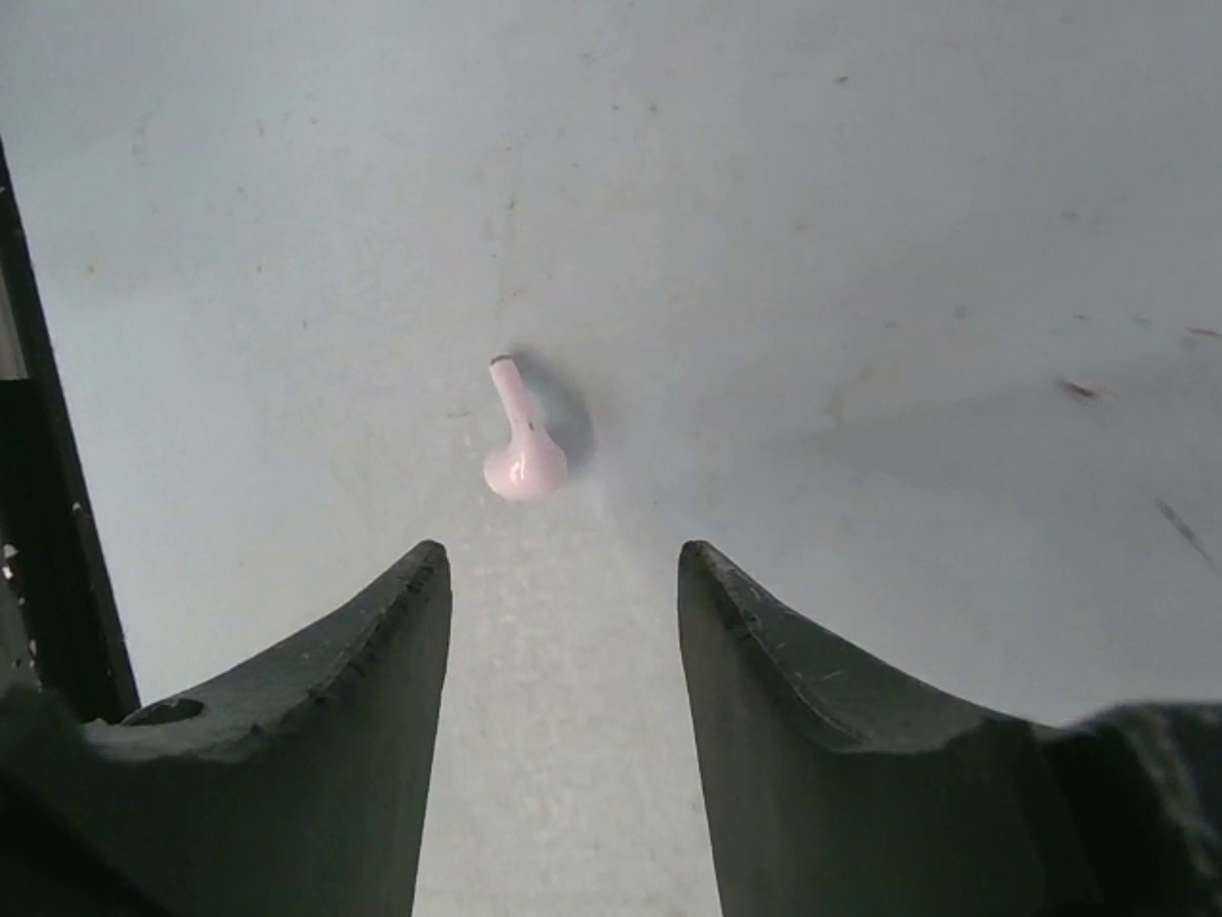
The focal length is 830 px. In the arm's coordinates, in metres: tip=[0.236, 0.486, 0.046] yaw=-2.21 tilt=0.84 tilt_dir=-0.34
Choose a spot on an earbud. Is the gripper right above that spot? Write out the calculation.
Earbud: at (526, 469)
Going straight down, the gripper lands at: (614, 524)
Offset right in the image ≈ -0.015 m
Offset up in the image ≈ 0.014 m
Image right, in the arm's axes = (cos(yaw), sin(yaw)) = (cos(-2.21), sin(-2.21)) = (-0.597, -0.803)
Image up, in the arm's axes = (-sin(yaw), cos(yaw)) = (0.803, -0.597)
Move = offset right * image right + offset up * image up = -0.015 * (-0.597, -0.803) + 0.014 * (0.803, -0.597) = (0.020, 0.004) m
New position = tip + move = (0.236, 0.486) + (0.020, 0.004) = (0.256, 0.490) m
Length of the move = sqrt(0.020^2 + 0.004^2) = 0.02040 m
Lined up (within 0.02 m)? 0.02040 >= 0.02, so no
